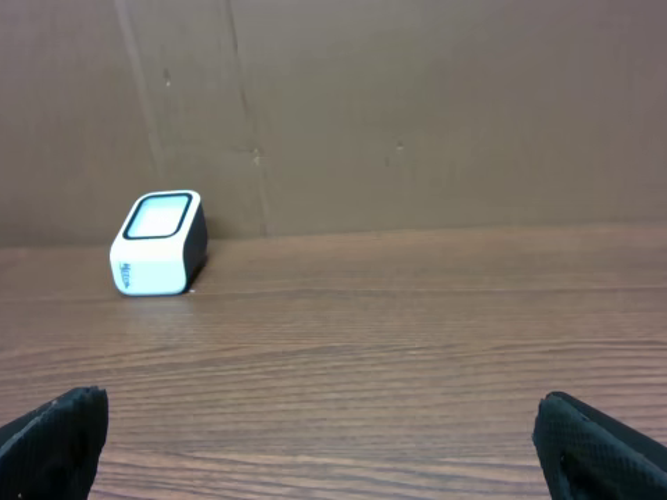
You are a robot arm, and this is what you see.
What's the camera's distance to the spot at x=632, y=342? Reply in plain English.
Looking through the camera, the spot at x=632, y=342 is about 374 mm away.

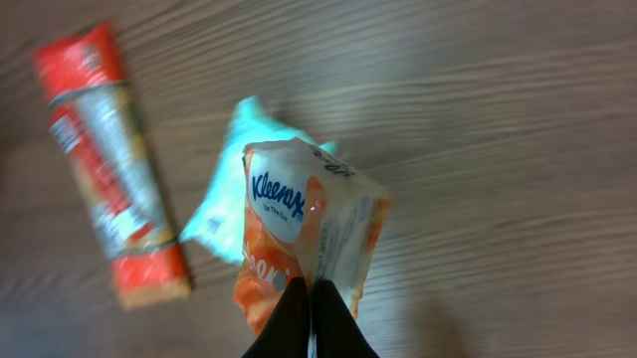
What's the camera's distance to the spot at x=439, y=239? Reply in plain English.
Looking through the camera, the spot at x=439, y=239 is about 346 mm away.

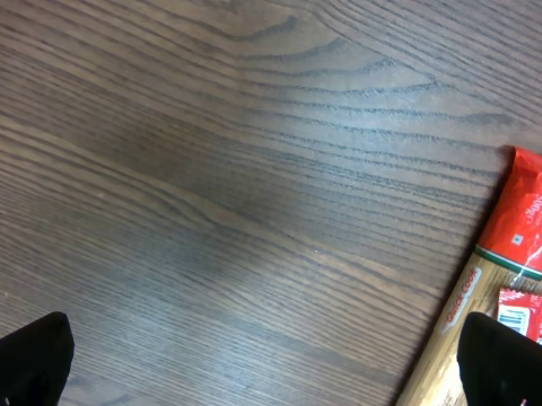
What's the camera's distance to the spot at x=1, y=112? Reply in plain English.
Looking through the camera, the spot at x=1, y=112 is about 221 mm away.

